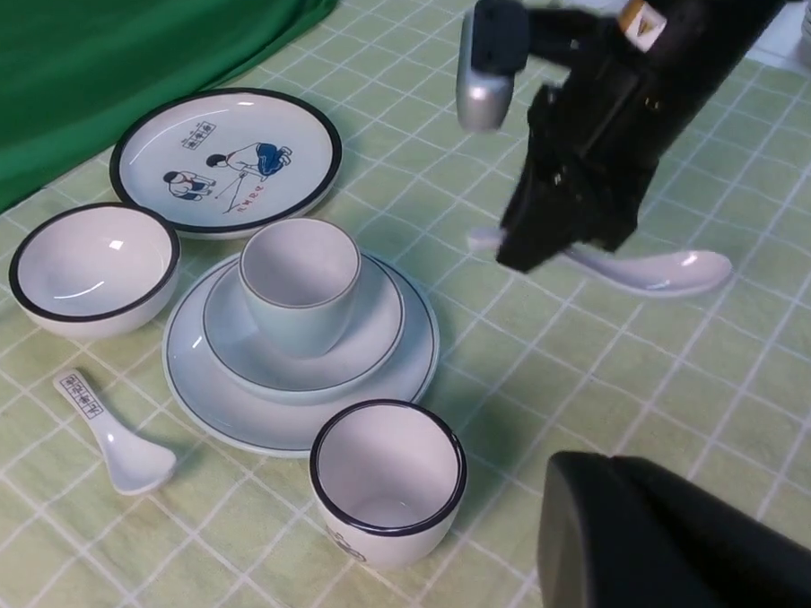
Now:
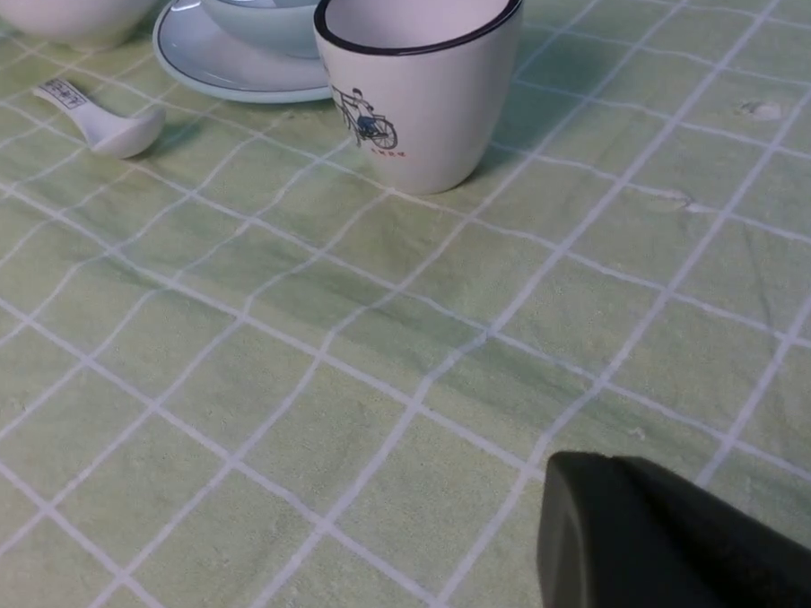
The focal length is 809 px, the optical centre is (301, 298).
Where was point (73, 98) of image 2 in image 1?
[91, 405]
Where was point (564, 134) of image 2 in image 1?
[490, 517]
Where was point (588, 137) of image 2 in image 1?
[507, 525]
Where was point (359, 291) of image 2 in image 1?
out of view
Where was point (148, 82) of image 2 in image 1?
[154, 384]
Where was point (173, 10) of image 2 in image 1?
[178, 317]
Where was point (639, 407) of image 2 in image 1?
out of view
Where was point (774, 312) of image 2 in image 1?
out of view
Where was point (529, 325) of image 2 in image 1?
out of view
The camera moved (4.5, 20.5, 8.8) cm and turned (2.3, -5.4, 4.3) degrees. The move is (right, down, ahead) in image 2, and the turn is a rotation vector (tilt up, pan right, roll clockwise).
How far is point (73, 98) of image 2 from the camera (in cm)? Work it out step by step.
Same point in image 1: (91, 405)
Lens distortion: small
Corrected for the turn = (91, 405) rotated by (-2.3, 5.4, -4.3) degrees = (179, 448)
Disparity in y = 448 - 98 = 350 px
Pixels from centre = 448 - 298 = 150 px
Depth = (focal length × move down - pixels from centre × move ahead) / disparity = (809 × 20.5 - 150 × 8.8) / 350 = (16584.5 - 1320) / 350 = 15264.5 / 350 = 43.6 cm
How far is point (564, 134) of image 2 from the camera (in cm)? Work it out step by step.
Same point in image 1: (490, 517)
Lens distortion: small
Corrected for the turn = (490, 517) rotated by (-2.3, 5.4, -4.3) degrees = (593, 541)
Disparity in y = 541 - 134 = 407 px
Pixels from centre = 541 - 298 = 243 px
Depth = (focal length × move down - pixels from centre × move ahead) / disparity = (809 × 20.5 - 243 × 8.8) / 407 = (16584.5 - 2138.4) / 407 = 14446.1 / 407 = 35.5 cm
